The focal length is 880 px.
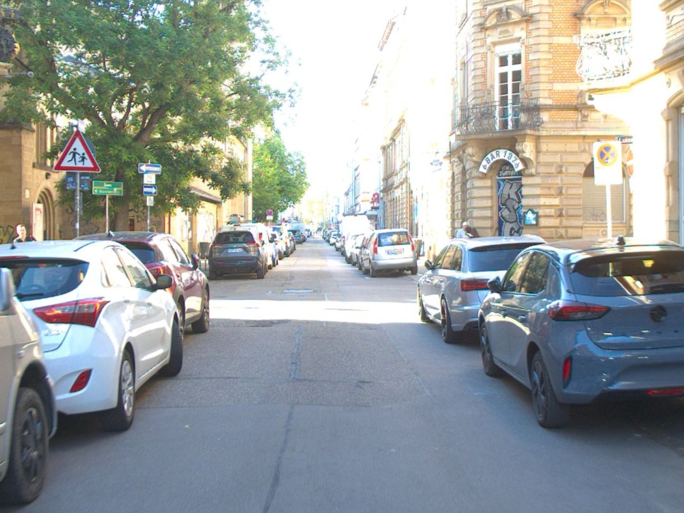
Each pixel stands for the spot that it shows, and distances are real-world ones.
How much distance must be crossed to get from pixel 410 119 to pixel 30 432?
160 feet

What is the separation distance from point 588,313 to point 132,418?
12.0ft

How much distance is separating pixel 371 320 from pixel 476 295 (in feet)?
12.9

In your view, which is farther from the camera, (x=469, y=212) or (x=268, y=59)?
(x=268, y=59)

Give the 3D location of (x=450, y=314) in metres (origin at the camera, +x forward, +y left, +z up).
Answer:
(12.38, -1.52, -0.77)

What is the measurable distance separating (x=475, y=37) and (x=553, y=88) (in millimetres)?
3505

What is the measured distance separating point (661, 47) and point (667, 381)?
957 cm

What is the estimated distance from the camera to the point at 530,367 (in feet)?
26.1

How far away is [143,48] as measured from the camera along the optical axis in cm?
2475

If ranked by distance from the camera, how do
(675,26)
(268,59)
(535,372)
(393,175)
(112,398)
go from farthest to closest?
(393,175), (268,59), (675,26), (535,372), (112,398)

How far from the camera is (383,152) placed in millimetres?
73036

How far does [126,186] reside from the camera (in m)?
29.2

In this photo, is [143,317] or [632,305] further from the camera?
[143,317]

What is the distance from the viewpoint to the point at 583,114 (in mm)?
29359

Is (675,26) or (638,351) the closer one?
(638,351)

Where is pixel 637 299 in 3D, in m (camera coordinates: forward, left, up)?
(6.82, -2.28, -0.32)

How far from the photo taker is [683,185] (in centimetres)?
1403

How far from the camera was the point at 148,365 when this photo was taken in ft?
25.5

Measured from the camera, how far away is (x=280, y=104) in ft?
123

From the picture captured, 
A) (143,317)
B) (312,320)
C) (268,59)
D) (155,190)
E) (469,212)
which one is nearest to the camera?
(143,317)

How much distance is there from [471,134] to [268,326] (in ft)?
56.7

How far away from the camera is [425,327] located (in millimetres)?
14439

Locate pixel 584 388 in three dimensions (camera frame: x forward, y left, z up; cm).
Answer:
(680, -187, -96)
